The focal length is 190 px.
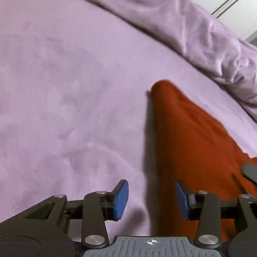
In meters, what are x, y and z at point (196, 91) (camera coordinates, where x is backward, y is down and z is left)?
(-0.446, -0.094, -0.164)

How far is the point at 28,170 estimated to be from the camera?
0.495 feet

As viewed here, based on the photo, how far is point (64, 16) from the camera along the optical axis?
12.69 inches

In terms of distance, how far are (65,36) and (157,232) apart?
0.316m

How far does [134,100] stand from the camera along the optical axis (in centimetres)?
29.0

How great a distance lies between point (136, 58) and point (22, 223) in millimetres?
361

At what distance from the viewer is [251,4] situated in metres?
1.404

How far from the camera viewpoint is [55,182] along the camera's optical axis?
0.521ft

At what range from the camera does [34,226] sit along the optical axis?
6.4 centimetres

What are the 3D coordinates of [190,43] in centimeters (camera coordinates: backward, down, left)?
(-52.6, -26.1, -18.1)

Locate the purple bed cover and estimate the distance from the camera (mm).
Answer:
(35, 84), 204 mm

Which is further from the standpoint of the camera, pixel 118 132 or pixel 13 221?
pixel 118 132

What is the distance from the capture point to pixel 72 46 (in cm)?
28.0

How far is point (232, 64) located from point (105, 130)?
1.750ft

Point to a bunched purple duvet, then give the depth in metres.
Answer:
[214,37], 0.533 metres

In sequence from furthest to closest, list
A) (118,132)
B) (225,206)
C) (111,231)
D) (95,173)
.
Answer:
1. (118,132)
2. (95,173)
3. (111,231)
4. (225,206)

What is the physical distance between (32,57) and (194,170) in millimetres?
243

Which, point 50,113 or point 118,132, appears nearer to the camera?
point 50,113

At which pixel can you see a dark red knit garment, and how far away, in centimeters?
(192, 142), 20.8 centimeters

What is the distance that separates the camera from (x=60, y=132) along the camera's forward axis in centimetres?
19.2
